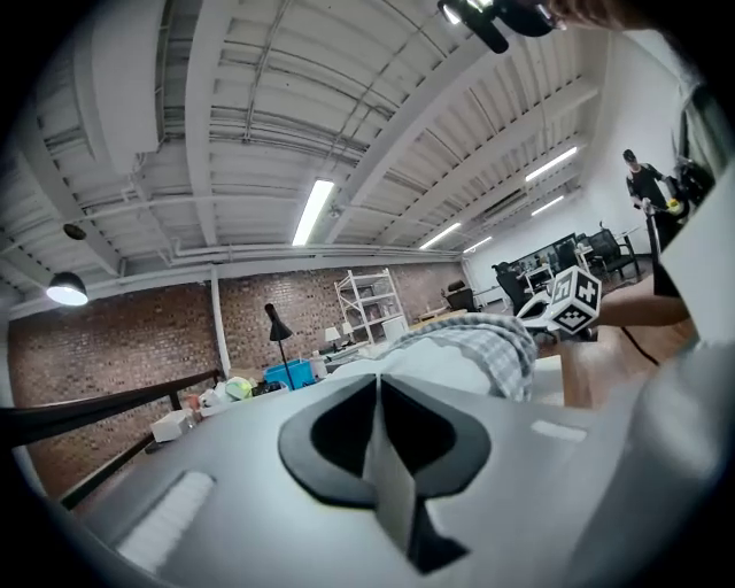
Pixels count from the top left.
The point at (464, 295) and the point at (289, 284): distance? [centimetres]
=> 328.1 cm
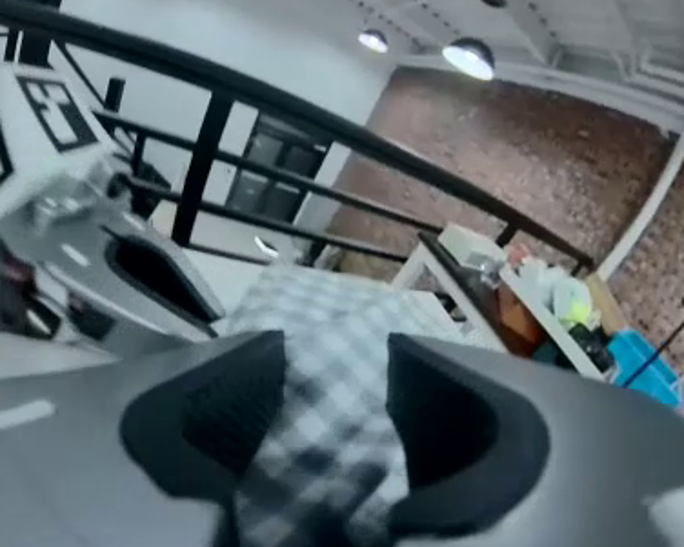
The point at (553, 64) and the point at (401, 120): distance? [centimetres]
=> 305.3 cm
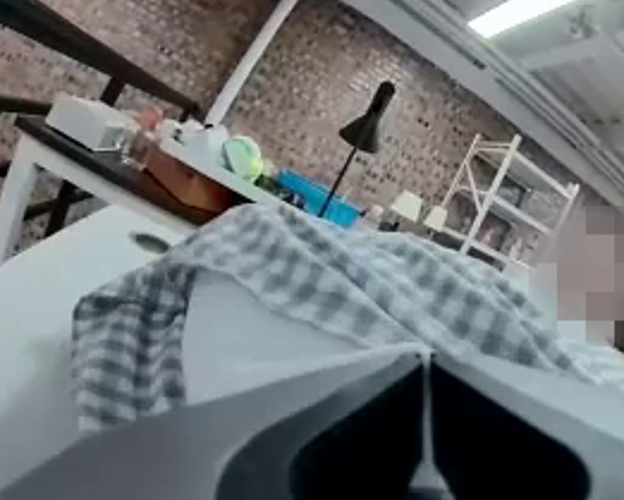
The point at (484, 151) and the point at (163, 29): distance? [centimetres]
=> 294.9 cm
